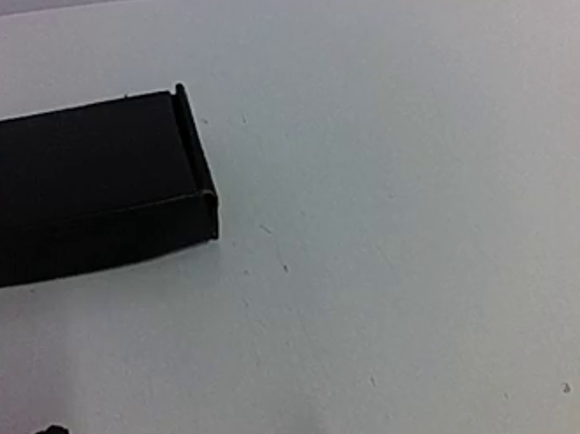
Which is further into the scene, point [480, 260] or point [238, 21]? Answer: Point [238, 21]
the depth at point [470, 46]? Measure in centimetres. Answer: 40.6 cm
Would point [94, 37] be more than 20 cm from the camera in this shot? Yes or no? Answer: Yes
